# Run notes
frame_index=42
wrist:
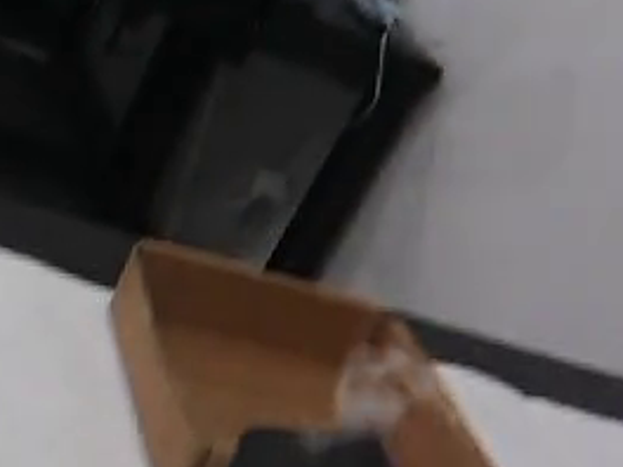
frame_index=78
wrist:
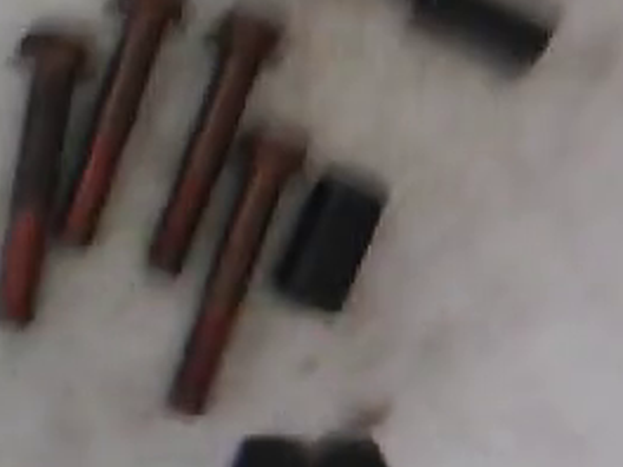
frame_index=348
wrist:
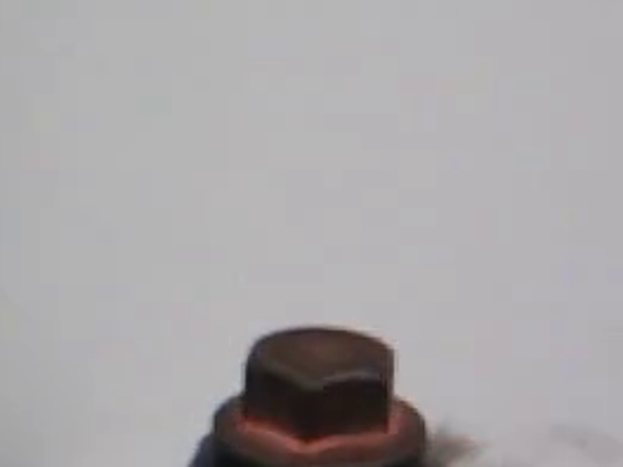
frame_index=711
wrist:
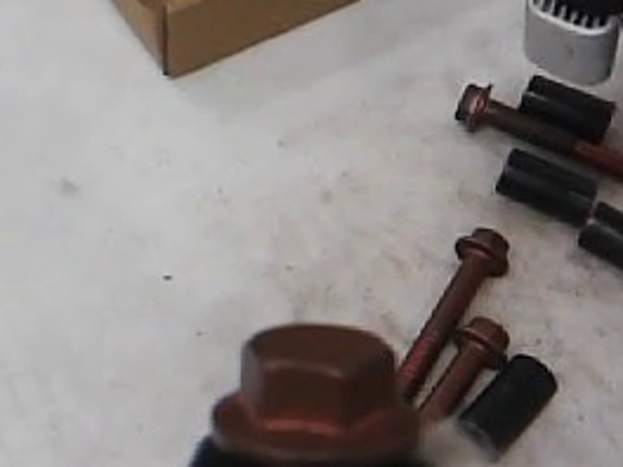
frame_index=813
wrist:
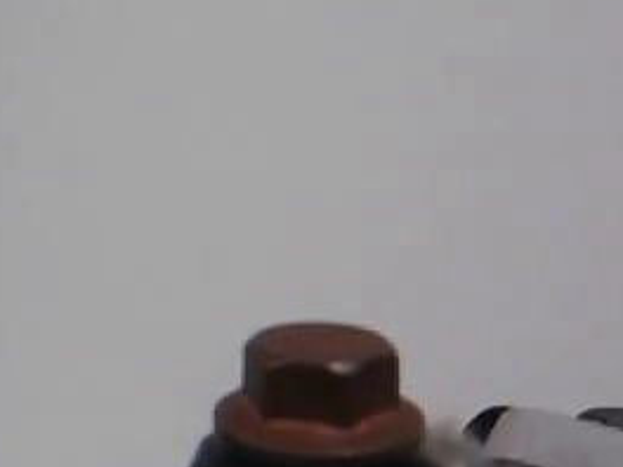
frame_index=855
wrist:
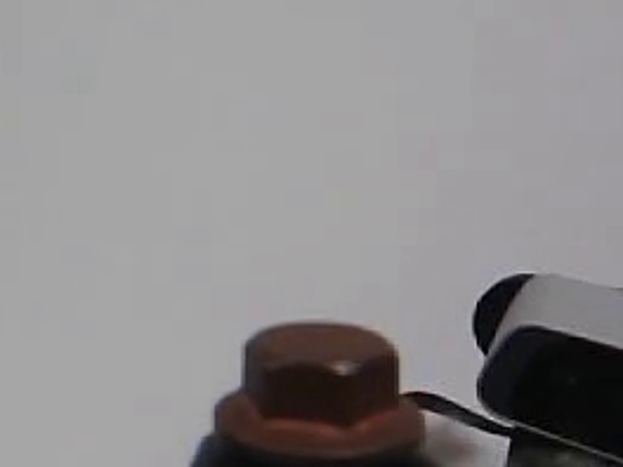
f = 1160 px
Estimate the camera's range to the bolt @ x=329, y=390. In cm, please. 10.7 cm.
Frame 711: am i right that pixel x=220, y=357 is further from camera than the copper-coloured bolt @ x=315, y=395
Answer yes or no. Yes.
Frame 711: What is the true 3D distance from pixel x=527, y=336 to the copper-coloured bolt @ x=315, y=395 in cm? 30.9 cm.
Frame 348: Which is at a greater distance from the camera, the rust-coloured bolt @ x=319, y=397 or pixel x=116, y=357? Pixel x=116, y=357.
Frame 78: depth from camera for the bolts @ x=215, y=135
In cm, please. 26.2 cm.
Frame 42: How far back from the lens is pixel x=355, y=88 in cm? 159.6 cm.
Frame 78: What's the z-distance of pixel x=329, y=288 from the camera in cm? 26.6 cm.
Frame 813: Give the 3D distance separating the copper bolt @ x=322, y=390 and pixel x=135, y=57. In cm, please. 54.5 cm.
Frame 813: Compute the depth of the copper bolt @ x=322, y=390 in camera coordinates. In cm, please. 10.8 cm.
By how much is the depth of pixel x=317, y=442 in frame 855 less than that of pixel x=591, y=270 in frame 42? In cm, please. 108.0 cm.
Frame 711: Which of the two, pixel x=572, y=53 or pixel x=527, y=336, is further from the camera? Pixel x=527, y=336.
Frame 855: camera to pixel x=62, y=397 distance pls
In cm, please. 70.1 cm.
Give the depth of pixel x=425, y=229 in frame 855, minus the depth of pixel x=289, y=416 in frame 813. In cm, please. 51.5 cm.
